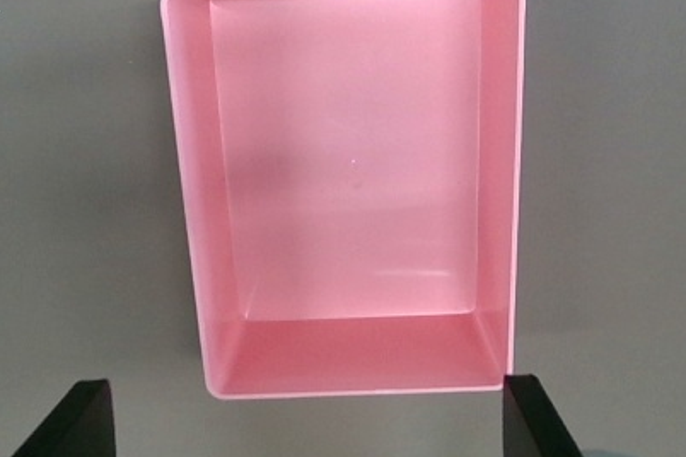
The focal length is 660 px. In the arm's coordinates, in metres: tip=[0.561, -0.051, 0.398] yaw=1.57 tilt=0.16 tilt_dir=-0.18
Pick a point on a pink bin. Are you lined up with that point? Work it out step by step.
Pink bin: pixel (350, 106)
Where the gripper would land: (347, 88)
Error right in the image: about 0.003 m
Error up in the image: about -0.015 m
Image right, in the arm's axes = (cos(yaw), sin(yaw)) = (cos(1.57), sin(1.57)) = (0.001, 1.000)
Image up, in the arm's axes = (-sin(yaw), cos(yaw)) = (-1.000, 0.001)
Move = error right * image right + error up * image up = 0.003 * (0.001, 1.000) + (-0.015) * (-1.000, 0.001) = (0.015, 0.003) m
New position = tip + move = (0.561, -0.051) + (0.015, 0.003) = (0.576, -0.048) m
Length of the move = sqrt(0.015^2 + 0.003^2) = 0.015 m
Lined up (within 0.02 m)? 0.015 < 0.02, so yes
